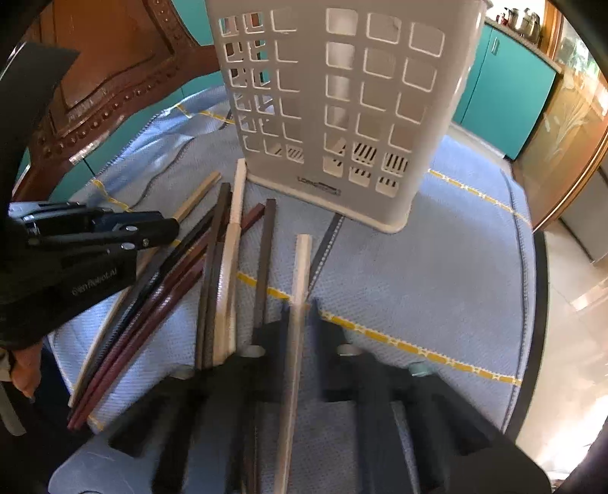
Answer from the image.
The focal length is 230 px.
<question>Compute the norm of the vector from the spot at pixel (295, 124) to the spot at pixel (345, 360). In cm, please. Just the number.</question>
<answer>12</answer>
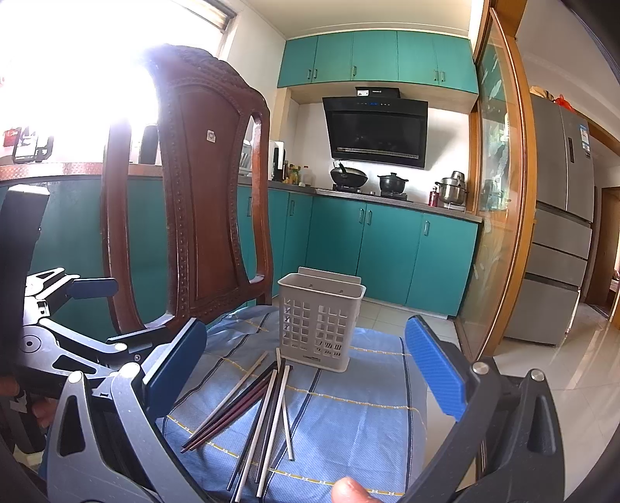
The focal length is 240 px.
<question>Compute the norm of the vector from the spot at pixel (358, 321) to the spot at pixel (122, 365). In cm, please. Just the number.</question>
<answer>150</answer>
